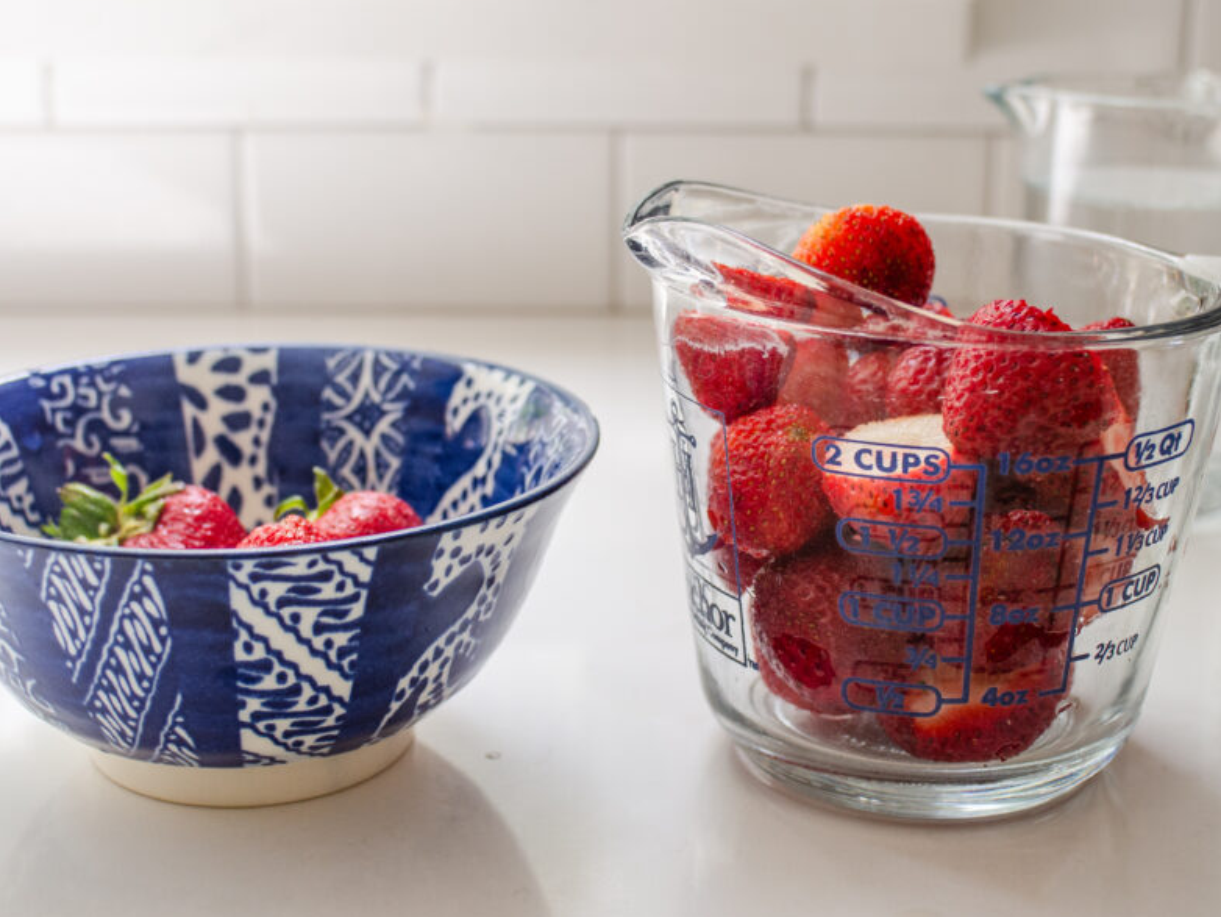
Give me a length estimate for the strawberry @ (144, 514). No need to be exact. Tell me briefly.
Roughly 4 centimetres at its longest.
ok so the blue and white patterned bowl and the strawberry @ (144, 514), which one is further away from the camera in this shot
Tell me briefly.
Probably the strawberry.
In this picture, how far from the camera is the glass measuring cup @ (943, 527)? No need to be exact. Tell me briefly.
Around 50 centimetres.
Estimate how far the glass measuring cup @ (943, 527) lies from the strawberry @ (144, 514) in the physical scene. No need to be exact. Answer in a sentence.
My estimate is 20 centimetres.
